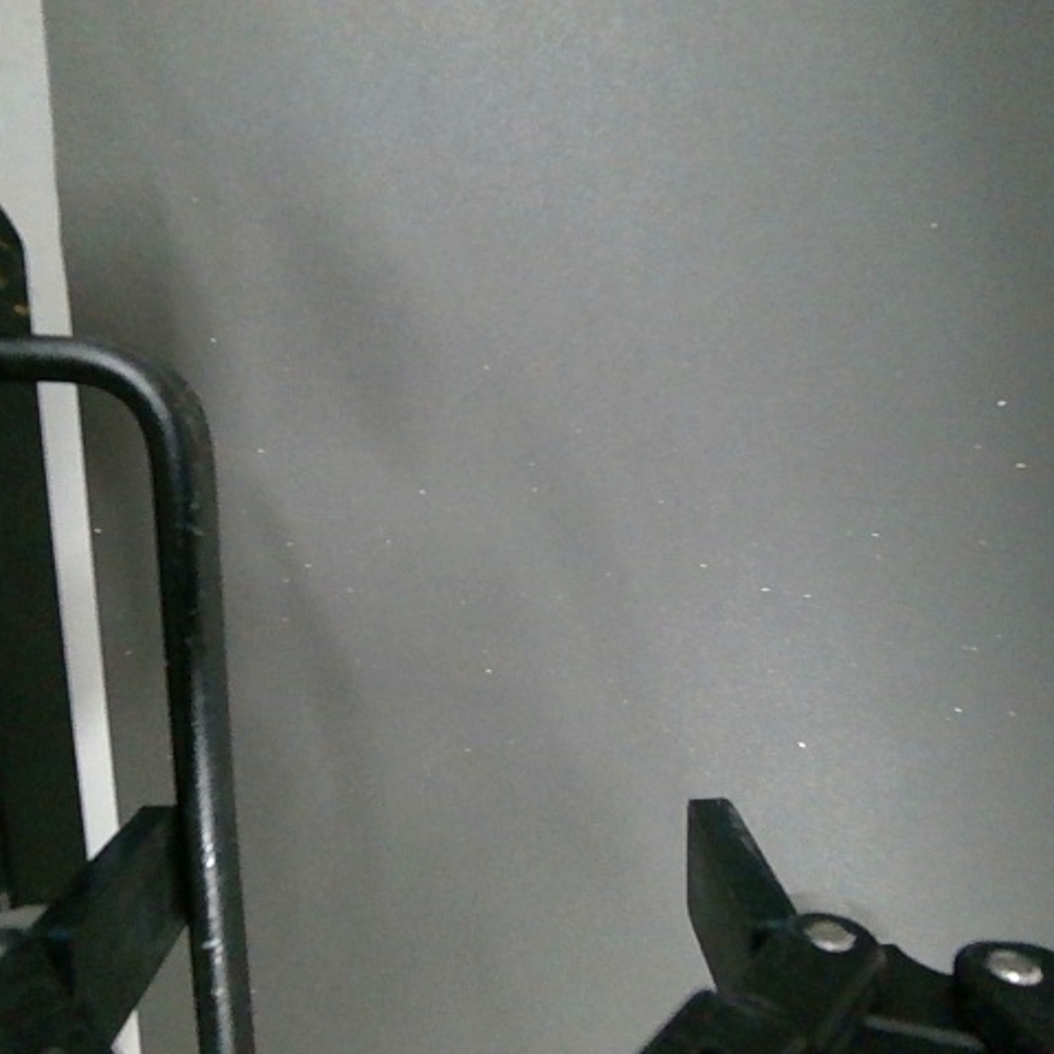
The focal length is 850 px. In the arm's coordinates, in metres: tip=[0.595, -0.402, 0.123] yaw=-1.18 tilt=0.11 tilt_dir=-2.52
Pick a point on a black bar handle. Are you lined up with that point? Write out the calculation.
Black bar handle: at (196, 659)
Where the gripper would land: (456, 641)
Error right in the picture ~ -0.036 m
Error up in the picture ~ 0.048 m, ignoring height (the point only appears below the landing spot because of the viewpoint)
Picture right, in the arm's axes = (cos(yaw), sin(yaw)) = (cos(-1.18), sin(-1.18)) = (0.381, -0.925)
Picture up, in the arm's axes = (-sin(yaw), cos(yaw)) = (0.925, 0.381)
Move = error right * picture right + error up * picture up = -0.036 * (0.381, -0.925) + 0.048 * (0.925, 0.381) = (0.031, 0.052) m
New position = tip + move = (0.595, -0.402) + (0.031, 0.052) = (0.626, -0.350) m
Distance to move = sqrt(0.031**2 + 0.052**2) = 0.061 m
Lined up (within 0.02 m)? 0.061 >= 0.02, so no
